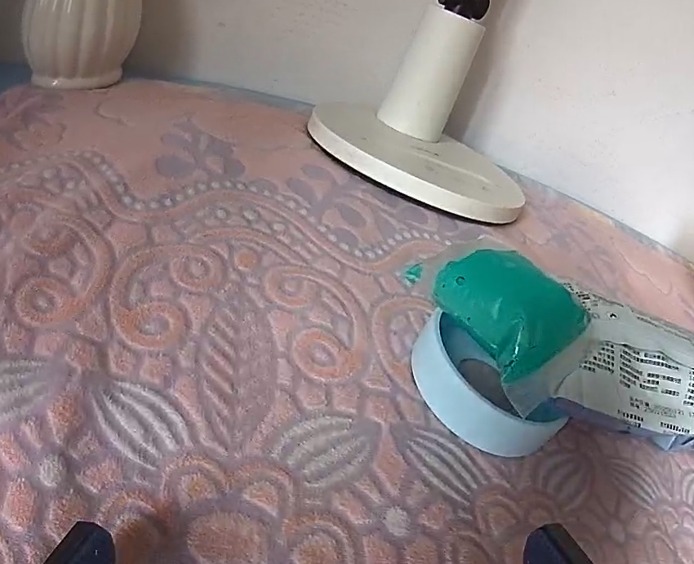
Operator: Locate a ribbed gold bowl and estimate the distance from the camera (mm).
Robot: This photo doesn't show any ribbed gold bowl.
